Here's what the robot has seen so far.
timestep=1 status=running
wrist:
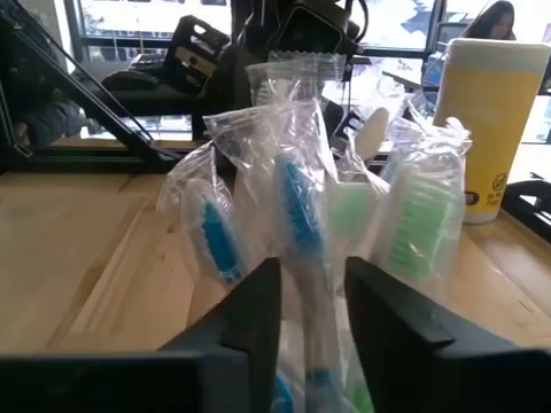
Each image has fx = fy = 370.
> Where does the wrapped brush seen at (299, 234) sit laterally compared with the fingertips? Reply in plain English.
I need to move sideways to line up with the wrapped brush seen at (299, 234), and the move is 0.5 cm left.
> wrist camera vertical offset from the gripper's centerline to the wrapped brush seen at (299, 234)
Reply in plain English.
The gripper's vertical error to the wrapped brush seen at (299, 234), expressed in its own frame, is 0.4 cm up.
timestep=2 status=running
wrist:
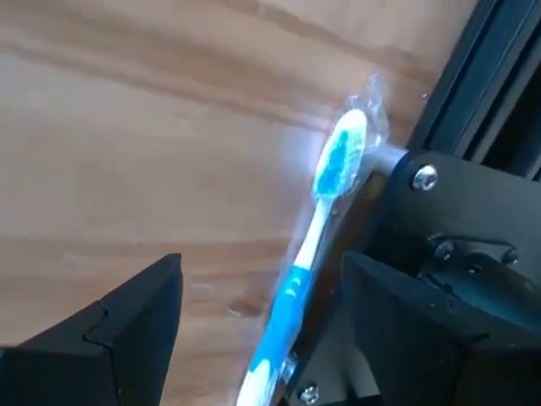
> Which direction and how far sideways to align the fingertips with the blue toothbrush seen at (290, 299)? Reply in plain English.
The left/right gap between the gripper fingers and the blue toothbrush seen at (290, 299) measures 1.2 cm right.
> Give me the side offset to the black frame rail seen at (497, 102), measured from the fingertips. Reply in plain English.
The lateral offset of the black frame rail seen at (497, 102) from the gripper fingertips is 9.2 cm right.
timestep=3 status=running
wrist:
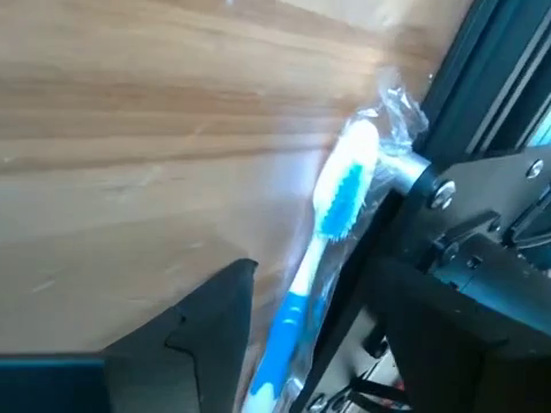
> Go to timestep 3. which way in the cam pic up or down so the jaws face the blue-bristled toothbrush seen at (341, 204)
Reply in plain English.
To be aimed dead at the blue-bristled toothbrush seen at (341, 204), I should move in my camera view up.
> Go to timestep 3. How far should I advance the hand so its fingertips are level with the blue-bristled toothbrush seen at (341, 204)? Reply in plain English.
The along-axis distance from the fingertips to the blue-bristled toothbrush seen at (341, 204) works out to 1.0 cm.
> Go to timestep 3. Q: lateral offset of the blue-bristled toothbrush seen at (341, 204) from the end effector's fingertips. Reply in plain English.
The lateral move that lines the hand up with the blue-bristled toothbrush seen at (341, 204) is 0.7 cm right.
